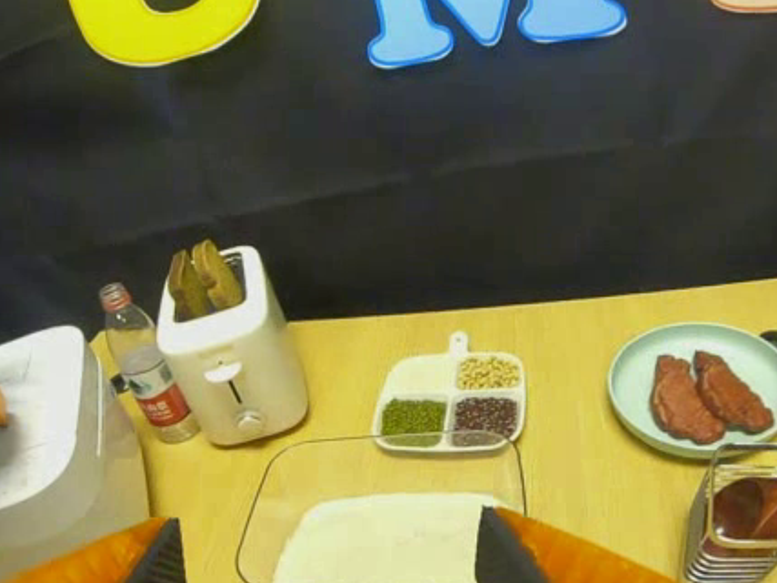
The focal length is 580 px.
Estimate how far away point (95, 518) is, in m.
0.418
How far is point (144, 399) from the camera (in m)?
0.608
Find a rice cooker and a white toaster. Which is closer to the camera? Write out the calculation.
Rice cooker: at (28, 461), depth ≈ 41.3 cm
White toaster: at (232, 357), depth ≈ 54.4 cm
Comparison: 41.3 < 54.4
Closer: rice cooker
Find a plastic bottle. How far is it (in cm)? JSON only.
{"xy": [146, 365], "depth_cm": 58.7}
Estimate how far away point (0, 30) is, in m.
0.734
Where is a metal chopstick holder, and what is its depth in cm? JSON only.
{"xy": [730, 554], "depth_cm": 27.3}
